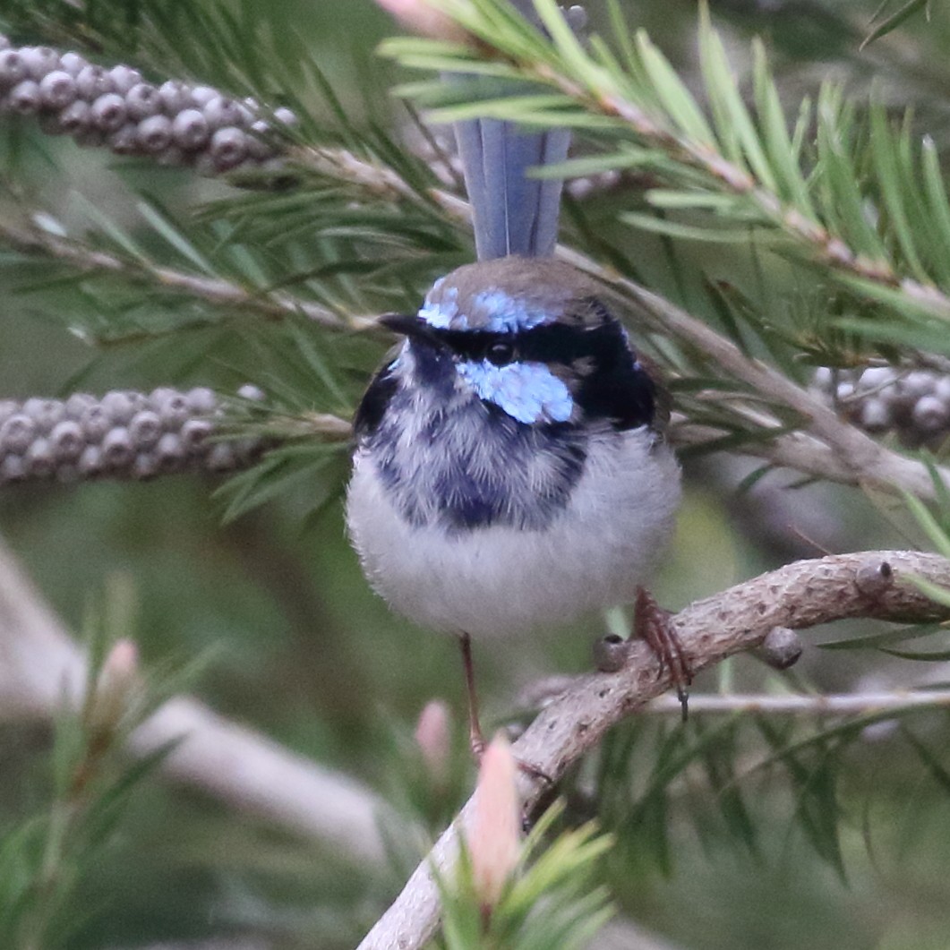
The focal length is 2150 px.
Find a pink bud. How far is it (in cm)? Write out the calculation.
Location: (495, 822)
Edges: (489, 907), (499, 732)
Apparent size = sqrt((499 - 489)^2 + (907 - 732)^2) = 175 px
True size: about 2.5 cm
Depth = focal length * true size / apparent size = 2150 * 2.5 / 175 = 30.7 cm
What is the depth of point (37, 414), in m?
0.449
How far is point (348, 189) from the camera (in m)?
0.438
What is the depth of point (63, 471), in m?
0.448
